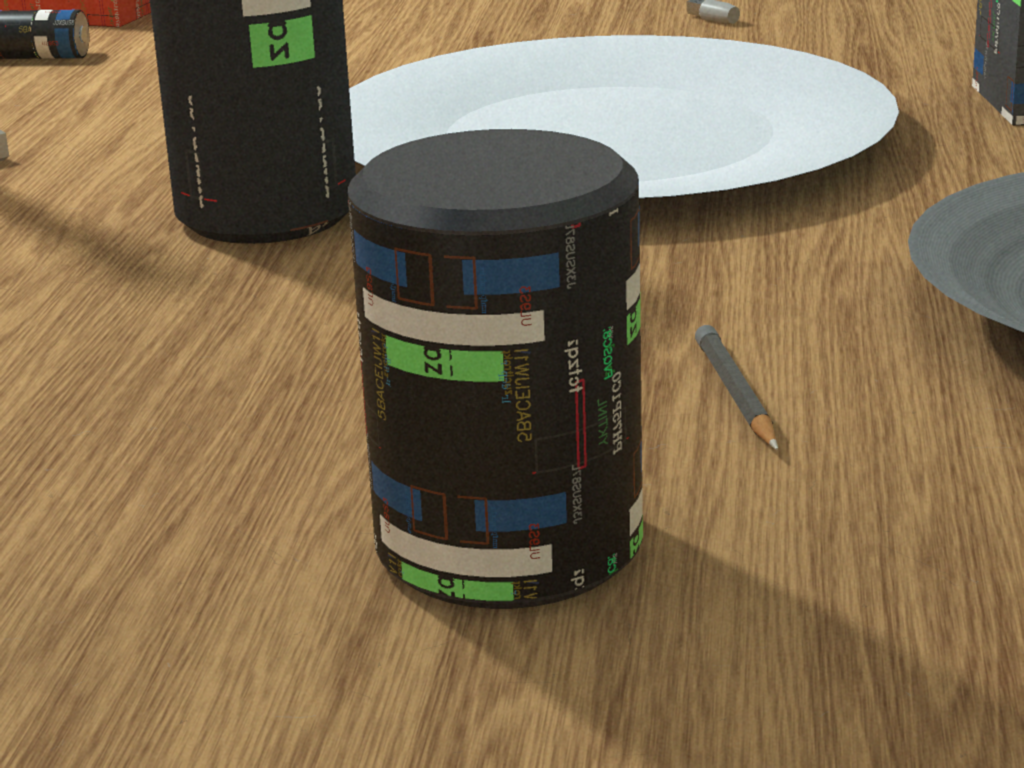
[request] What is the range offset of the plug seen at [713, 11] behind the can seen at [501, 363]? Reply in plain English.
[reply] Estimated 59.0 cm.
[request] Let me know the depth of pixel [649, 466]. Reply in plain English.
[reply] It's roughly 57.4 cm from the lens.
[request] ok so pixel [242, 617] and the battery seen at [43, 34], which one is further away from the camera in this shot
Reply in plain English.
[reply] The battery seen at [43, 34], by depth.
[request] Do you think pixel [547, 296] or pixel [359, 124] is closer to the camera? Reply in plain English.
[reply] Pixel [547, 296], it seems.
[request] Find out if pixel [1022, 254] is farther than 30 cm from the camera
[reply] Yes.
